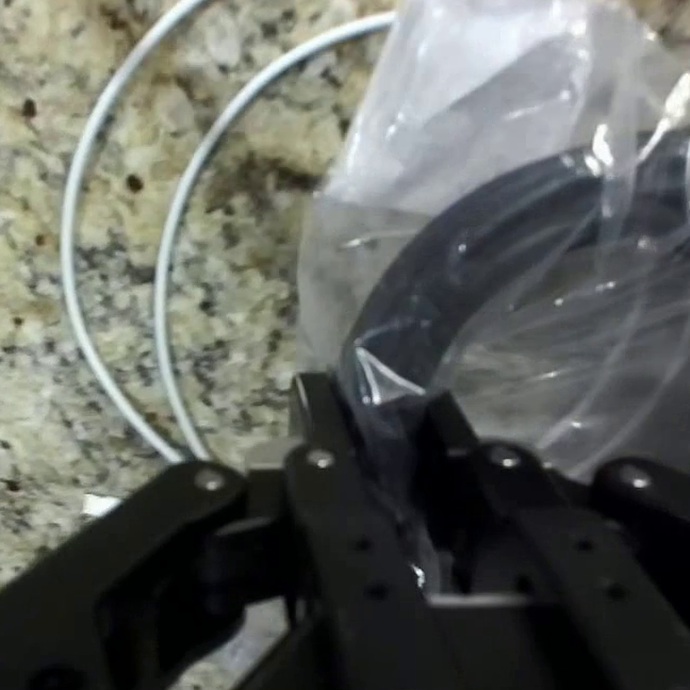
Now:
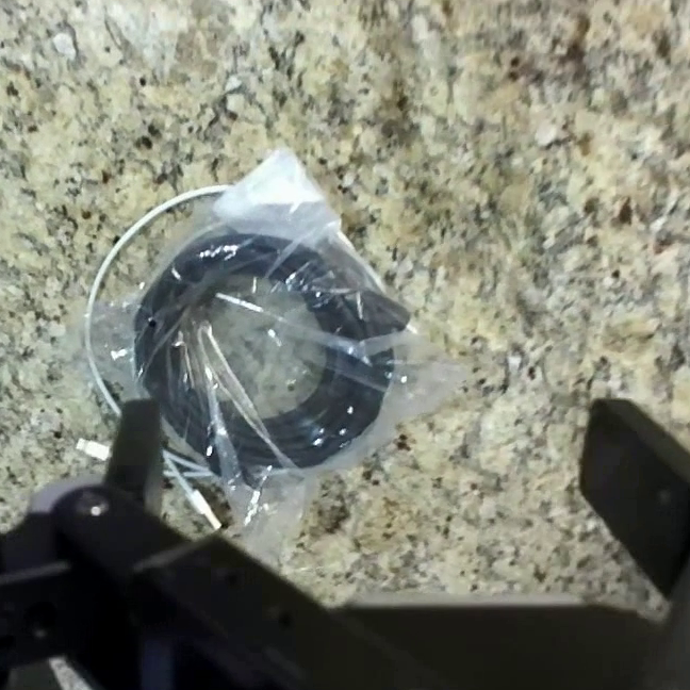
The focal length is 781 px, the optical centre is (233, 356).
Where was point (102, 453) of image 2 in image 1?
[97, 504]
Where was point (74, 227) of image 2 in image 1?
out of view
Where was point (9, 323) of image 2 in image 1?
out of view
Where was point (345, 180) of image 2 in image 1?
out of view
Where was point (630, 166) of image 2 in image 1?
out of view
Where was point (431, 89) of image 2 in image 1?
out of view
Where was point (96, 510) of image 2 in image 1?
on the gripper
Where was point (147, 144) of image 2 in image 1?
out of view
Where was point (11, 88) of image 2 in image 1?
out of view
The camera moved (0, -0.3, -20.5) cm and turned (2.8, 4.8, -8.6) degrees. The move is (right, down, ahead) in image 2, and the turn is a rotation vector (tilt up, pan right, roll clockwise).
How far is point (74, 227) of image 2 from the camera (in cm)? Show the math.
Match in image 1: out of view, so can't triangulate
Depth by eye ≈ 41.0 cm
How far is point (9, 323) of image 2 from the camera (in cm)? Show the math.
Match in image 1: out of view, so can't triangulate
Depth by eye ≈ 43.7 cm
